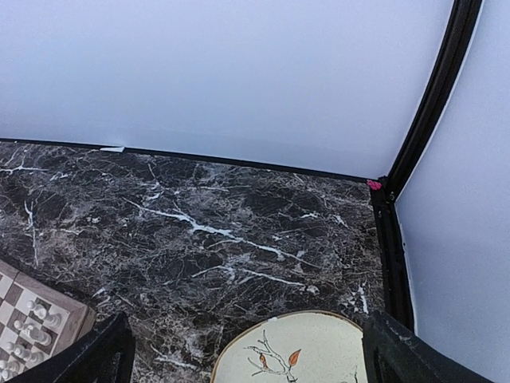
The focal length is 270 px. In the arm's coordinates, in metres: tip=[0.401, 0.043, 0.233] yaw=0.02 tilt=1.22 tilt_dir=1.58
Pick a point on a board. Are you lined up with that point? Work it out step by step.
Board: at (20, 289)
Spot straight below the gripper: (240, 381)
Error right in the image ≈ -0.313 m
Error up in the image ≈ 0.066 m
Image right, in the arm's axes = (cos(yaw), sin(yaw)) = (cos(0.02), sin(0.02)) = (1.000, 0.020)
Image up, in the arm's axes = (-sin(yaw), cos(yaw)) = (-0.020, 1.000)
Move = error right * image right + error up * image up = -0.313 * (1.000, 0.020) + 0.066 * (-0.020, 1.000) = (-0.314, 0.060) m
Goal = tip + move = (0.401, 0.043) + (-0.314, 0.060) = (0.087, 0.103) m
Length of the move = sqrt((-0.314)^2 + 0.060^2) = 0.320 m
Lined up (within 0.02 m)? 0.320 >= 0.02, so no
